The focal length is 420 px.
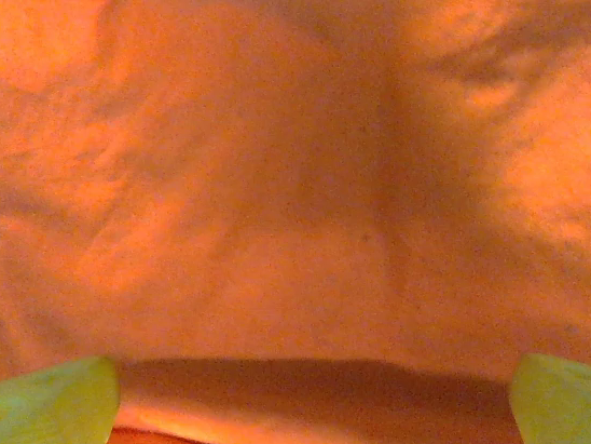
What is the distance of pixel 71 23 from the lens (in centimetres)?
21.8

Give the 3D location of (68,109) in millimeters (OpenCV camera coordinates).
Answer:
(-116, -57, 217)

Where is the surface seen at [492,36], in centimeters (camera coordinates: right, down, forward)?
(7.7, -7.2, 16.1)

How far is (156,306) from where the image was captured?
0.651 feet

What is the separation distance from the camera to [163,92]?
7.92 inches

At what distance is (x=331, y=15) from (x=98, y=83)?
0.393ft

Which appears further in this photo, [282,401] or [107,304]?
[107,304]

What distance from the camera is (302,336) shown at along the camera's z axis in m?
0.18

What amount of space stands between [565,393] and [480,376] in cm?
9.2

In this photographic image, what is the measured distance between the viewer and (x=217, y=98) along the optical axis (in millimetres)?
193

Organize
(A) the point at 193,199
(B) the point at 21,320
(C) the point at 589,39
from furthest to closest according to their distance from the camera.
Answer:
(B) the point at 21,320 > (A) the point at 193,199 > (C) the point at 589,39

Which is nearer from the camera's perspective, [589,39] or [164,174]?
[589,39]

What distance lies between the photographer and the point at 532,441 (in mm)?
85

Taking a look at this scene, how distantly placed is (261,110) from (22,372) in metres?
0.18

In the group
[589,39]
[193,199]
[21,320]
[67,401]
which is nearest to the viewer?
[67,401]

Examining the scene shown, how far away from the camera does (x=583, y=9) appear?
152mm

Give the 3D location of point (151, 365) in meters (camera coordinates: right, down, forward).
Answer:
(-0.067, 0.067, 0.198)

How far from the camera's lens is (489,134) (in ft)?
0.53

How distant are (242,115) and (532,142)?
119 millimetres

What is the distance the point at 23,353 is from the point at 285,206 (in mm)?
160

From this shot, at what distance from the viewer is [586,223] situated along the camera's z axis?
150mm

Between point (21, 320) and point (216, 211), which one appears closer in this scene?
point (216, 211)

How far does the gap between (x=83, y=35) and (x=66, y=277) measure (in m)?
0.12
